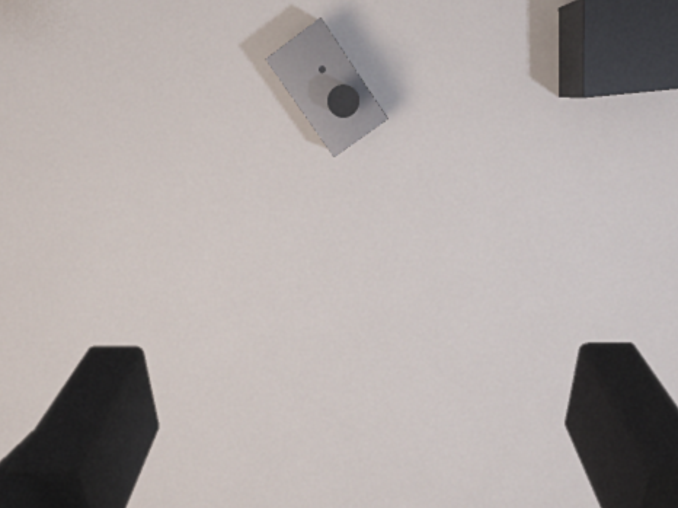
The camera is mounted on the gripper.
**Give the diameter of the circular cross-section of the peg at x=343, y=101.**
2.1 cm

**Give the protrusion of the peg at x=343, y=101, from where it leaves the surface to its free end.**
2.4 cm

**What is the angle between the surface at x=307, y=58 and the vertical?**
90°

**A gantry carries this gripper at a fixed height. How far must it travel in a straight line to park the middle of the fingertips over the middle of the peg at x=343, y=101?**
5.2 cm

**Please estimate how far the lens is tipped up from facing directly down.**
15°

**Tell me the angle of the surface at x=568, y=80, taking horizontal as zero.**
90°

